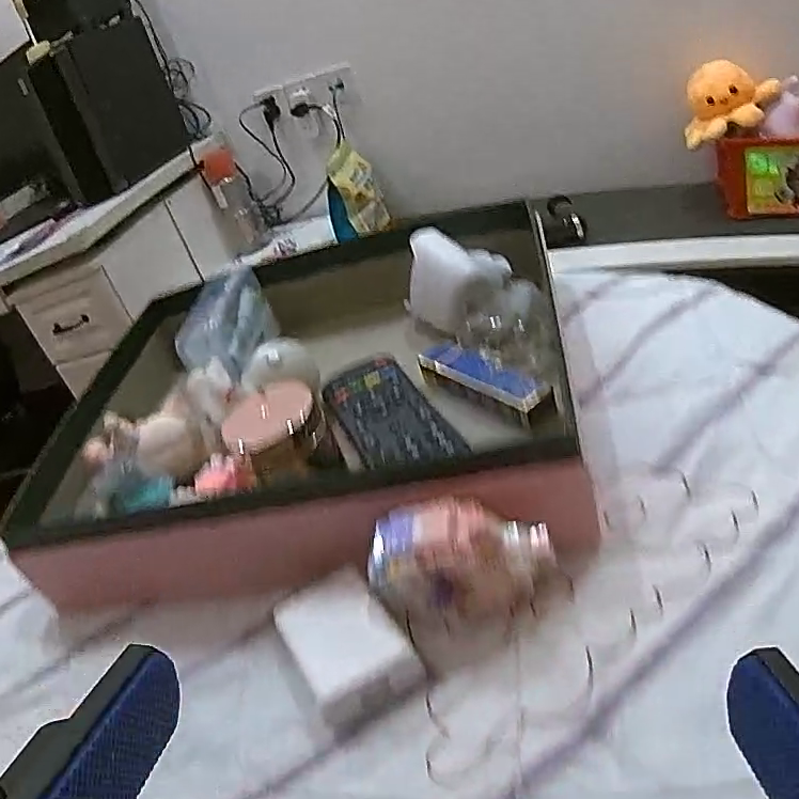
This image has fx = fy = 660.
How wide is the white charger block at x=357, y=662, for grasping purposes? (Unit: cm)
3.7cm.
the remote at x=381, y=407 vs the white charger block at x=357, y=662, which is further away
The remote.
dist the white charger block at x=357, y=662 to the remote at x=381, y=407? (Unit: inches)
5.6in.
